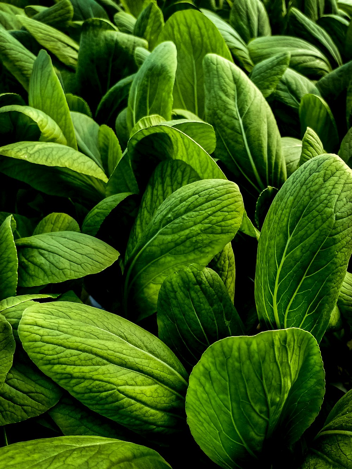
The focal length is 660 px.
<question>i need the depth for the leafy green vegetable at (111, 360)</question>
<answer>~0.456 m.</answer>
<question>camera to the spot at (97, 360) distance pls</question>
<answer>~0.451 m.</answer>
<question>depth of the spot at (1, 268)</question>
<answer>~0.530 m.</answer>
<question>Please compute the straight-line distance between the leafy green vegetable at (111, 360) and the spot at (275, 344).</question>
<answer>~0.115 m.</answer>
